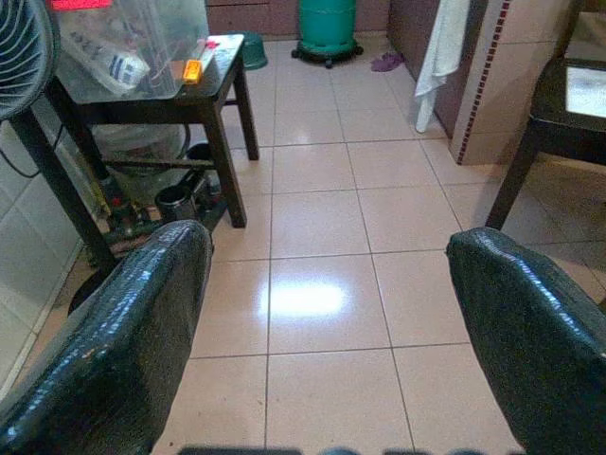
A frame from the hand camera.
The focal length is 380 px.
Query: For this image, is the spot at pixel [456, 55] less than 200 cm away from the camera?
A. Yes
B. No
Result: A.
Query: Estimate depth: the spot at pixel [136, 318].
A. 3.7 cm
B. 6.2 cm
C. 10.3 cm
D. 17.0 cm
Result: B.
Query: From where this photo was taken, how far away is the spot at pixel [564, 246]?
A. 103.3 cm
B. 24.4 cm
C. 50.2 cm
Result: A.
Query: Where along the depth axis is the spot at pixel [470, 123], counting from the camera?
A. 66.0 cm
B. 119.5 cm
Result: B.
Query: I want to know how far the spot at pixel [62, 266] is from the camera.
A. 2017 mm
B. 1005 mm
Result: B.
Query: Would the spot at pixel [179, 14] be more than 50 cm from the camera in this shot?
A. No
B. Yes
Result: B.
